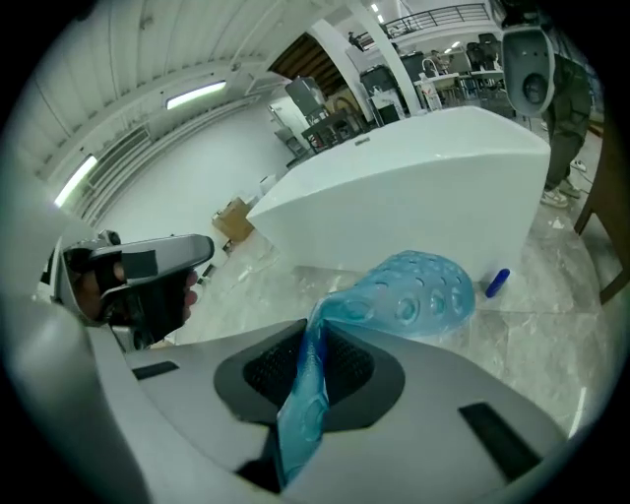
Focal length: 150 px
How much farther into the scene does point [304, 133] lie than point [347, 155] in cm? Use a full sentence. Seen from the camera, point [304, 133] lies further off than point [347, 155] by about 156 centimetres.
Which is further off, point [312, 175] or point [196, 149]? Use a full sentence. In terms of distance to the camera, between point [312, 175] and point [196, 149] the larger belongs to point [196, 149].
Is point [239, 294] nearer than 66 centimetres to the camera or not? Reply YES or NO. NO
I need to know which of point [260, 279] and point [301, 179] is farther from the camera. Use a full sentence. Depth comparison of point [260, 279] and point [301, 179]: the farther is point [260, 279].
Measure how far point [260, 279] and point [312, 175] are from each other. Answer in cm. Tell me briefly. The distance from point [260, 279] to point [312, 175] is 111 centimetres.
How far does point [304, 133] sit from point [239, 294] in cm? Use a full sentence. A straight line from point [239, 294] to point [304, 133] would be 298 centimetres long.
